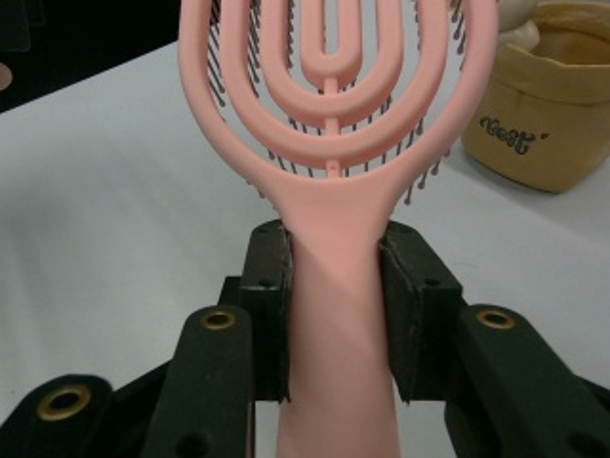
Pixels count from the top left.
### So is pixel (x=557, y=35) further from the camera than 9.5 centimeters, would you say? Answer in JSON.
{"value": true}

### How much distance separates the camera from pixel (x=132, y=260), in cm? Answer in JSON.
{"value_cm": 25.5}

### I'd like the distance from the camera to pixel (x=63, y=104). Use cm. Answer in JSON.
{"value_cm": 43.1}

